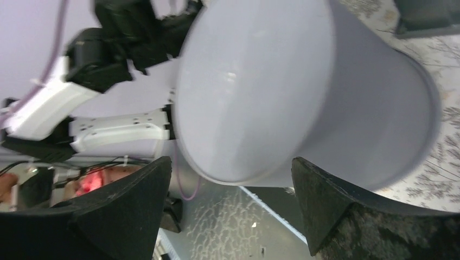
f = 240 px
How far in front of the tool tip does the large container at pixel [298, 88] sit along the gripper's pointing direction, ignoring sideways offset (millimeters)? Tell me briefly.

Roughly 41 millimeters.

does the gripper need to shift right to line up with the large container
Yes or no?

yes

